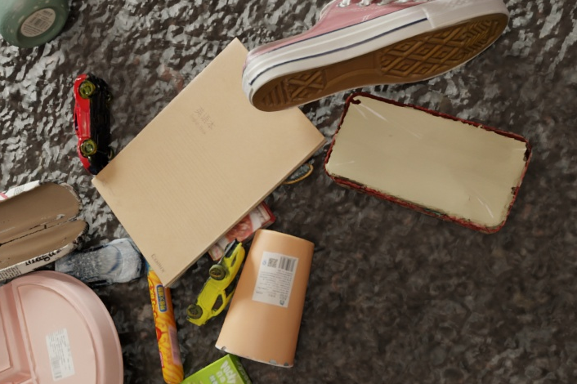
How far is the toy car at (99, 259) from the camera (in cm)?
81.1
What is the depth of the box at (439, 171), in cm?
67.5
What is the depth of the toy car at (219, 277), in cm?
74.2
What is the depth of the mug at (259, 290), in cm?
72.9
